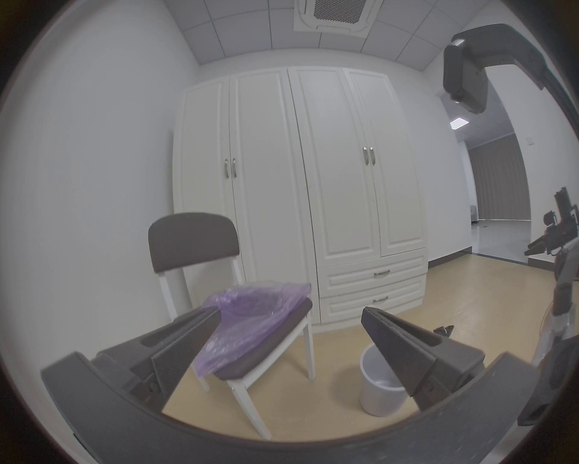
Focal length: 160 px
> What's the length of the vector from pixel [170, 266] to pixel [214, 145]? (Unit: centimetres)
70.5
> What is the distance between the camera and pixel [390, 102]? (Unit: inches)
30.3
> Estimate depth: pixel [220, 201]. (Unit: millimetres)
807
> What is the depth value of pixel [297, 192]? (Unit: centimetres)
81.0
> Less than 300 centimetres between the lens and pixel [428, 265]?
Yes.
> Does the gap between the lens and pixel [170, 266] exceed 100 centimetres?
No.
